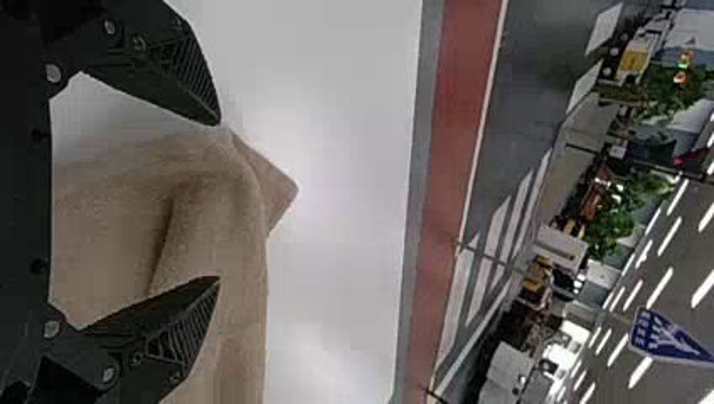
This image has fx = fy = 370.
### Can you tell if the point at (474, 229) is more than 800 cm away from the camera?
no

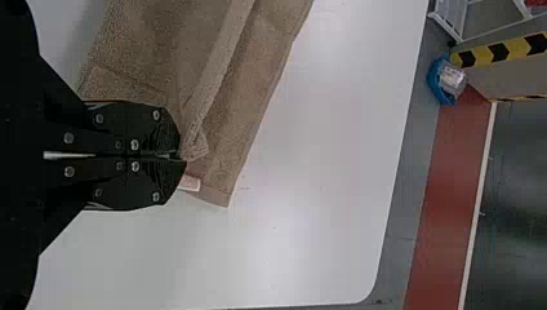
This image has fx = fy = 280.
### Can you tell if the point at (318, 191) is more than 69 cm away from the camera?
no

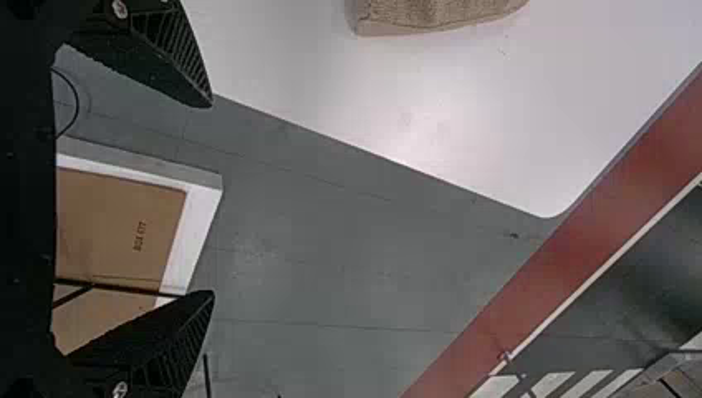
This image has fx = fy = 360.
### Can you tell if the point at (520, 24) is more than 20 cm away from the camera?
yes

